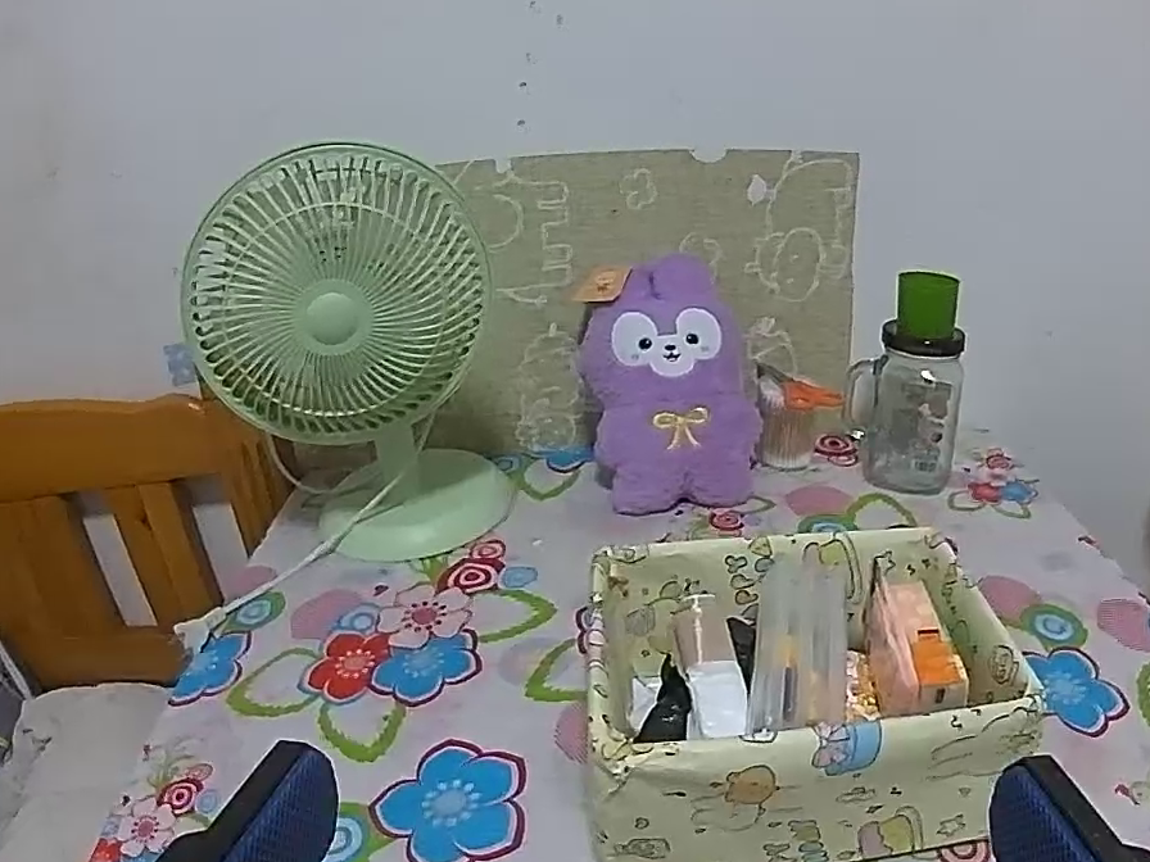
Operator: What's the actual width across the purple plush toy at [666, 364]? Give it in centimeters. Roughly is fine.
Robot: Best guess: 13 cm.
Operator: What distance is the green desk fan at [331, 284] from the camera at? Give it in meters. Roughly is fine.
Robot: That's 0.45 m.
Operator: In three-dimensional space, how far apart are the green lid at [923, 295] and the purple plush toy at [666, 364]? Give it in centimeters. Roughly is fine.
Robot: Around 22 cm.
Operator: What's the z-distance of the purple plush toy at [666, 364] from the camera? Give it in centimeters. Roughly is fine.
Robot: I'd estimate 63 cm.
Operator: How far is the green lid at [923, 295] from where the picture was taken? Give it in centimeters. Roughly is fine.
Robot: Around 59 cm.
